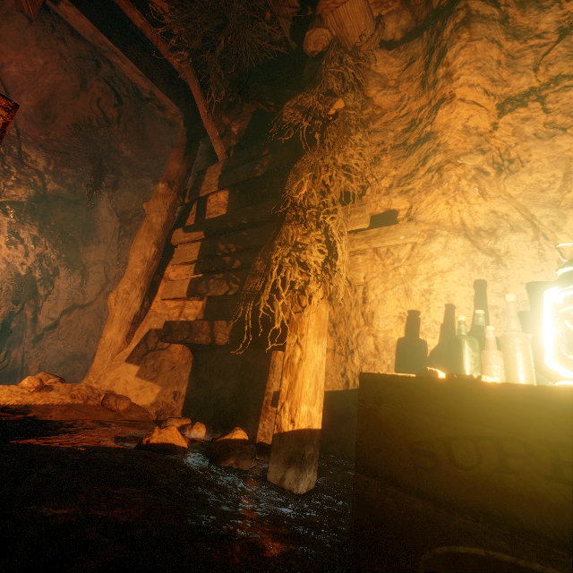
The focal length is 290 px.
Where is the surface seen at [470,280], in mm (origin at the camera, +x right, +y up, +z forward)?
(1351, 43, 2104)

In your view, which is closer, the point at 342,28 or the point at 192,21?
the point at 342,28

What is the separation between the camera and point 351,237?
2.33m

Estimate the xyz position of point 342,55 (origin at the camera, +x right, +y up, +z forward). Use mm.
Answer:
(507, 2098, 2598)

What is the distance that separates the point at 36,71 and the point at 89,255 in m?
3.42

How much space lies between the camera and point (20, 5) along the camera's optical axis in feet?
10.5

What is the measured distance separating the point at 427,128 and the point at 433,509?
2.65 metres

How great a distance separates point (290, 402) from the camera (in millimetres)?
1778

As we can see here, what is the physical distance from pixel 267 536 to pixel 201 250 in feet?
10.0

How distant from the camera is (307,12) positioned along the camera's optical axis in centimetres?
279

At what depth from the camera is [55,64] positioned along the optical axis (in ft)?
13.9

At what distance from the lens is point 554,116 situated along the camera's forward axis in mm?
2035

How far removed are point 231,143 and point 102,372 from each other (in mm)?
3413

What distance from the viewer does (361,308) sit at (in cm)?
247

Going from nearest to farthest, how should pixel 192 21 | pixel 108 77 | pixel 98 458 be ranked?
pixel 98 458
pixel 192 21
pixel 108 77

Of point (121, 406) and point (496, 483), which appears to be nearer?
point (496, 483)

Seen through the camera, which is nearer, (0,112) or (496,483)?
(496,483)

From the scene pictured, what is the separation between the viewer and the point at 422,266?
7.35 feet

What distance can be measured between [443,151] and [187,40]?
3624 millimetres

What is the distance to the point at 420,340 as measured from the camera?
2.18 meters

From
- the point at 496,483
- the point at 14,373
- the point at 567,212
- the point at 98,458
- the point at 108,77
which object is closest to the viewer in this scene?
the point at 496,483

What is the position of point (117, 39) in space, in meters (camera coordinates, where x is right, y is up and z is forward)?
(-2.03, 2.96, 3.44)

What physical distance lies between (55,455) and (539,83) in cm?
368
